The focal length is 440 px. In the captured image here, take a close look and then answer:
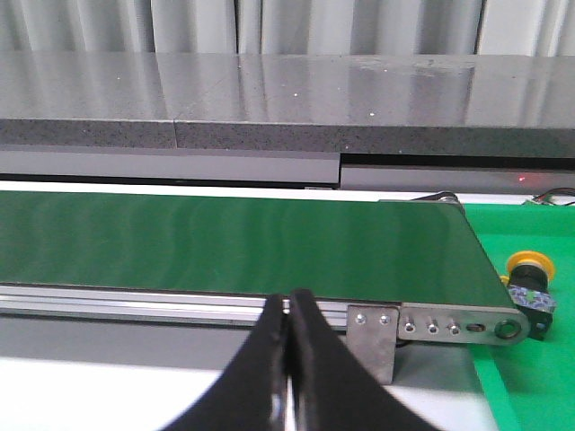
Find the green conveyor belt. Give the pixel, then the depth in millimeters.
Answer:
(225,243), 364 millimeters

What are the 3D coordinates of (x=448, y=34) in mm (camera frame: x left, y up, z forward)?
(-414, 431, 1126)

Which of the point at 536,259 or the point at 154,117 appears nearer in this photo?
the point at 536,259

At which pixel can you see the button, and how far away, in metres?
[529, 281], 0.374 metres

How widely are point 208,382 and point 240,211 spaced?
15.2 cm

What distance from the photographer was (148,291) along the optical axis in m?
0.310

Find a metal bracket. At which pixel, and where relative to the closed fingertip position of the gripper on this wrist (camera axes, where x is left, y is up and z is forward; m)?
(373, 337), offset (-0.057, -0.058, 0.187)

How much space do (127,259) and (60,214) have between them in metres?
0.116

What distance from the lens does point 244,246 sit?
1.178 ft

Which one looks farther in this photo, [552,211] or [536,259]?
[552,211]

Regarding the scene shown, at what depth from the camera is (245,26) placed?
114.9 centimetres

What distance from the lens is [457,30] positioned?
1113 mm

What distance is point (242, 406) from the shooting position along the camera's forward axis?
0.067 meters

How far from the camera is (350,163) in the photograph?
622mm

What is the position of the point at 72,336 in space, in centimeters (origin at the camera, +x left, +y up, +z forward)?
(17.6, -10.9, 37.0)

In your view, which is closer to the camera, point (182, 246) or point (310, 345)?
point (310, 345)

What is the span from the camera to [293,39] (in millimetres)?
1184

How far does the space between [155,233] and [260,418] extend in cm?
33.4

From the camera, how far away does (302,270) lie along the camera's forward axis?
12.91 inches

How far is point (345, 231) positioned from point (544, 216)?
25.5 centimetres
